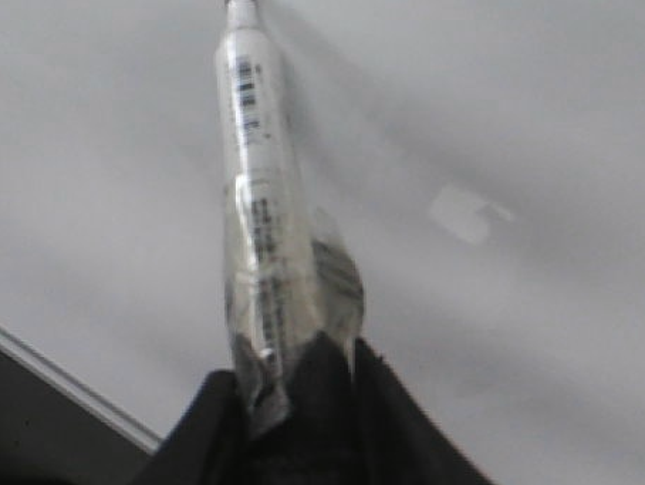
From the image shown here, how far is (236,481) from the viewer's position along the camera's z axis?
0.080 meters

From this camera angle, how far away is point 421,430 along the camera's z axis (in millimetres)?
87

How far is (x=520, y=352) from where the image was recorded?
195mm

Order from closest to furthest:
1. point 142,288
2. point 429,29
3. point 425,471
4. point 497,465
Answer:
point 425,471
point 429,29
point 497,465
point 142,288

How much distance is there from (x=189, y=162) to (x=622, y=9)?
12.7 centimetres

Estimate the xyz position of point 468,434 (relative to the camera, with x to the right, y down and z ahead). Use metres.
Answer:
(0.046, 0.061, 0.226)

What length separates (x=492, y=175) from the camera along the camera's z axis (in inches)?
6.66

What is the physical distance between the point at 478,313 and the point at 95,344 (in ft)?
0.611

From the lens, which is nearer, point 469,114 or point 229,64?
point 229,64

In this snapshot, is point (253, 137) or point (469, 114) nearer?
point (253, 137)

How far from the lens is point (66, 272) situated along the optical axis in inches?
11.27

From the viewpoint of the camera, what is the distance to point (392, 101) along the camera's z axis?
0.171m

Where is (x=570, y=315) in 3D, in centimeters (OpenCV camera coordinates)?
(6.2, 1.8, 18.1)

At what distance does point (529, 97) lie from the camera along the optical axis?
15.4 cm

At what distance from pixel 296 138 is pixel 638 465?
130 mm

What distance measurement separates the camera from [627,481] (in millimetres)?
204

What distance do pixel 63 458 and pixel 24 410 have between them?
0.095 metres

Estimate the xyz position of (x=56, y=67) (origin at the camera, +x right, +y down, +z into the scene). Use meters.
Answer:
(-0.085, -0.055, 0.219)

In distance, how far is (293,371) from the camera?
0.107 metres

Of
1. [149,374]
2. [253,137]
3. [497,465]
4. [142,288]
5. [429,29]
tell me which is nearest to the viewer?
[253,137]

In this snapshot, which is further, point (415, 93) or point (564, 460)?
point (564, 460)

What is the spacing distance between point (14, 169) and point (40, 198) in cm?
1.4

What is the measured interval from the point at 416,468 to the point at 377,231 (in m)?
0.121
